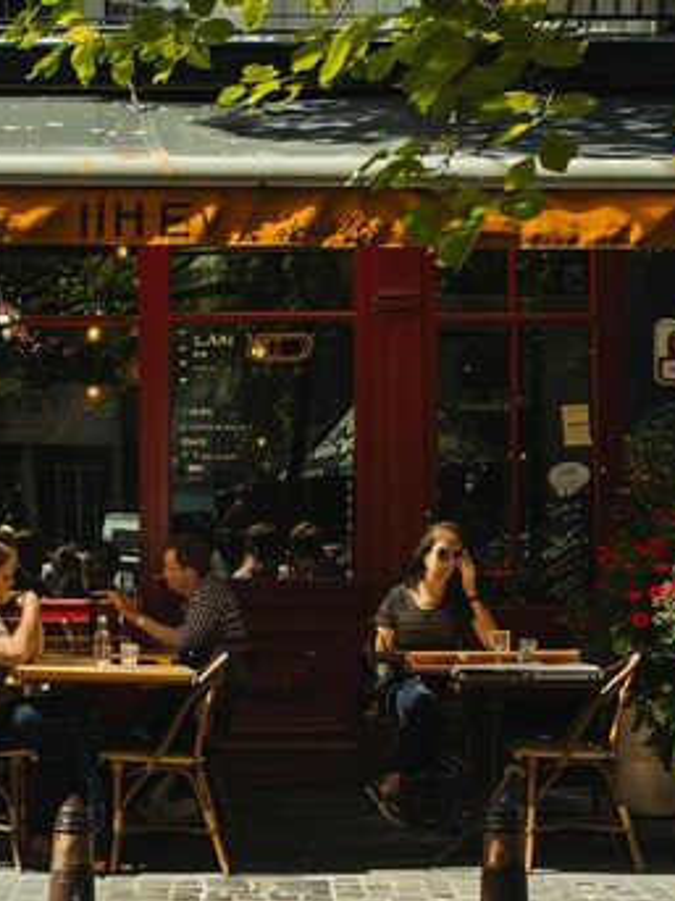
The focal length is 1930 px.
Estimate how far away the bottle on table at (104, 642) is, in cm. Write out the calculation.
Edge pixels: (104, 613), (103, 665)
True size ≈ 23.8 cm
Size in pixels = sqrt((104 - 103)^2 + (665 - 613)^2) = 52 px
Distance = focal length * true size / size in pixels = 1930 * 23.8 / 52 = 883.3 cm
